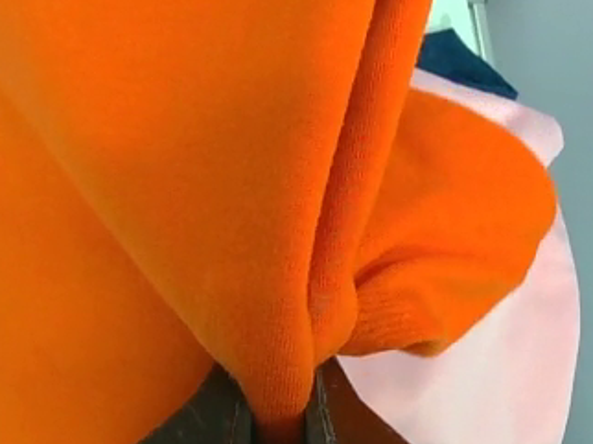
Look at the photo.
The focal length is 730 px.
1. Is pixel (212, 314) nearer the camera than pixel (39, 387), or is it the reverse?
A) pixel (212, 314)
B) pixel (39, 387)
A
2. For this image, determine the depth of pixel (58, 432).
A) 41 mm
B) 164 mm
C) 82 mm
B
3. Pixel (415, 406) is how far from the camera?
A) 77 mm
B) 584 mm
C) 151 mm
D) 297 mm
D
4. In terms of distance from the camera, does pixel (448, 17) exceed pixel (304, 89)?
A) Yes
B) No
A
5. I'm checking: pixel (218, 249) further than 300 mm from the camera?
A) Yes
B) No
B
